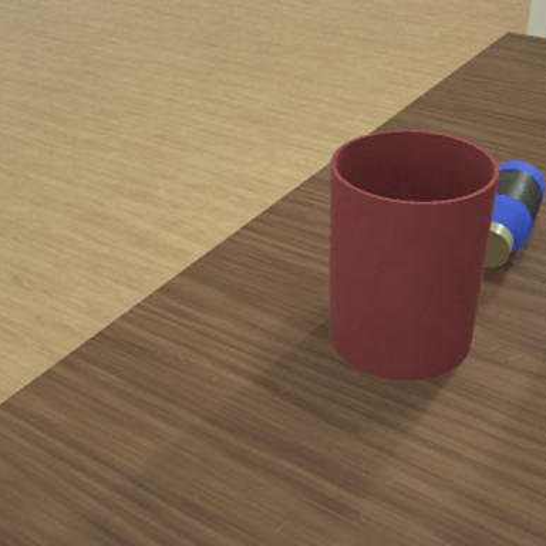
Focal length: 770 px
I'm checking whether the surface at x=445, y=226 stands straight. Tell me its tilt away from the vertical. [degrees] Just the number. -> 0
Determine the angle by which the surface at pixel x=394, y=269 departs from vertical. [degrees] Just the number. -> 0
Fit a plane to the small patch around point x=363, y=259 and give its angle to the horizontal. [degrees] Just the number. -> 90
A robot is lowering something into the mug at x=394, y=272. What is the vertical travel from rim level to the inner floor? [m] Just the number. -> 0.117
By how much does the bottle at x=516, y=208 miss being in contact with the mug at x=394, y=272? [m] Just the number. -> 0.019
